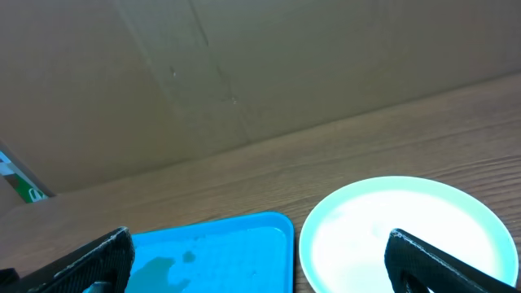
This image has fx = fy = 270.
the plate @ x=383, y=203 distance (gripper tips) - 28.2 centimeters
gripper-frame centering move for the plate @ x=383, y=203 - right 15.4 centimeters, down 13.1 centimeters
